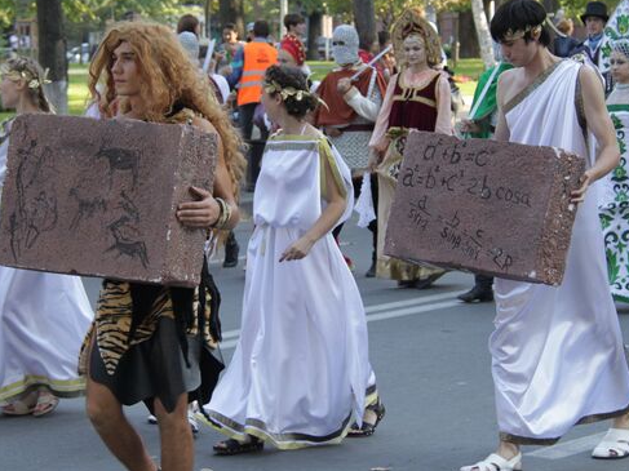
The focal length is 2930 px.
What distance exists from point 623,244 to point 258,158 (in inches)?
609

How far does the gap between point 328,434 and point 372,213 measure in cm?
931

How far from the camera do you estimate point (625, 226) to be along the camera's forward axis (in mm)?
19309

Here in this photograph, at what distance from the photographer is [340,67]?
24.8 meters

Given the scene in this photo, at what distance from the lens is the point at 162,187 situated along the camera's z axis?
28.8ft

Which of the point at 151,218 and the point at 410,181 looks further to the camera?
the point at 410,181

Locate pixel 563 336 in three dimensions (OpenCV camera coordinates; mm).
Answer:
(1003, 406, 11792)

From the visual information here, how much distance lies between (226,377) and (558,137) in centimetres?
208

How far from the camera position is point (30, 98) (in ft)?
46.9

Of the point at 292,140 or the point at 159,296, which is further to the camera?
the point at 292,140

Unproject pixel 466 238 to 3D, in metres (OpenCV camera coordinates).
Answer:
(0.57, 0.01, 11.01)

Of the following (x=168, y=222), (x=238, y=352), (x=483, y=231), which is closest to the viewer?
(x=168, y=222)

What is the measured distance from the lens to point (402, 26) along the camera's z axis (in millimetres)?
19683

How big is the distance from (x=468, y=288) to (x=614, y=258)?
6.78 feet

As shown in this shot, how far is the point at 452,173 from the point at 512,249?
0.45m

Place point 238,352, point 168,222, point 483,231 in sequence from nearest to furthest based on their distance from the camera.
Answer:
point 168,222 < point 483,231 < point 238,352

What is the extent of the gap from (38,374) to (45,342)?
6.3 inches

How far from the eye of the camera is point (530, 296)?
1168 centimetres

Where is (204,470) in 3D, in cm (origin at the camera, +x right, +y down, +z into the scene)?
(-45, 97, 1207)

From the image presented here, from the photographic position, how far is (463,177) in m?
11.1

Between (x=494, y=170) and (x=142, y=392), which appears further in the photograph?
(x=494, y=170)

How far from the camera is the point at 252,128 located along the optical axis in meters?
35.0

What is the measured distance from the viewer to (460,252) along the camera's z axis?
1099 centimetres
